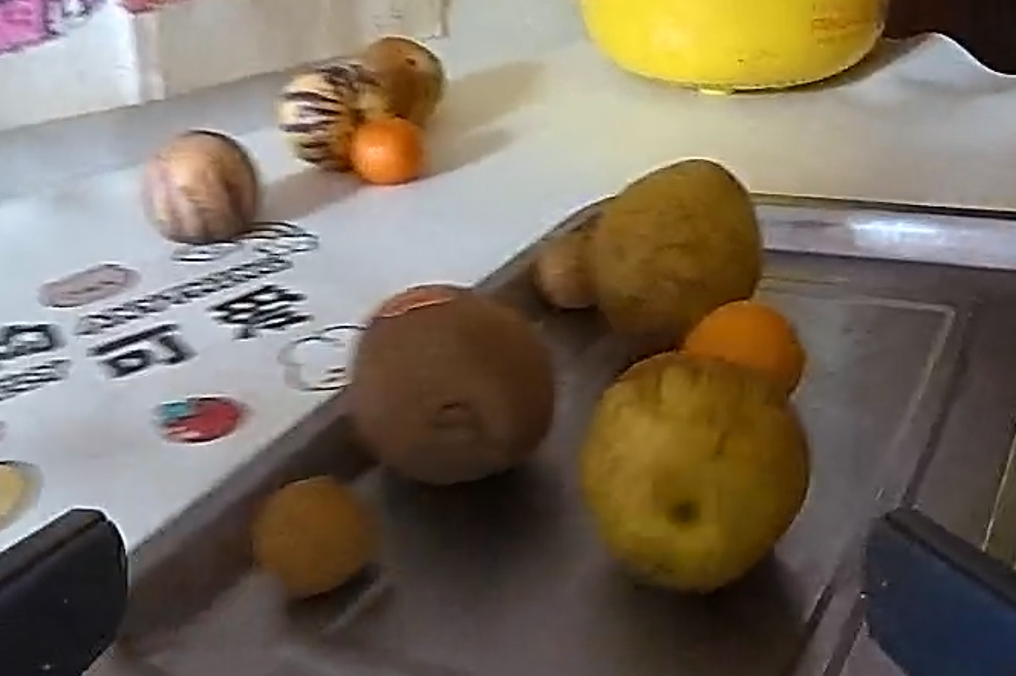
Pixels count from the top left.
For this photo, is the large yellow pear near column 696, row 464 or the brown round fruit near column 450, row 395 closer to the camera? the large yellow pear
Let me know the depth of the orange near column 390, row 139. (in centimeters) 51.4 centimeters
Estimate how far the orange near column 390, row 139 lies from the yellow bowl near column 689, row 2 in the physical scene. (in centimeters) 16.4 centimeters
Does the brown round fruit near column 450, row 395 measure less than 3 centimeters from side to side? no
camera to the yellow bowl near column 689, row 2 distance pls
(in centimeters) 55.2 centimeters
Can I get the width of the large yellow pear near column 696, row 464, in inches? 2.0 inches
